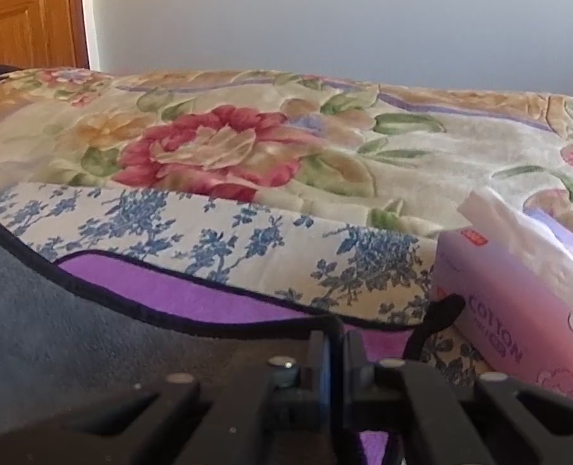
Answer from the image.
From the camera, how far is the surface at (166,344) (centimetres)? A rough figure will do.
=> Roughly 19 cm
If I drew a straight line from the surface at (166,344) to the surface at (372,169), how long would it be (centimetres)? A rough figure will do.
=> Roughly 36 cm
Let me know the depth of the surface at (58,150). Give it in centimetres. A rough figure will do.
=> Roughly 61 cm
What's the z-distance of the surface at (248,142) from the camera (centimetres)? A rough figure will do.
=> Roughly 58 cm
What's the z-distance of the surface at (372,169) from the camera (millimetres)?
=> Roughly 502 mm
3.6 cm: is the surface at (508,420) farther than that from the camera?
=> Yes
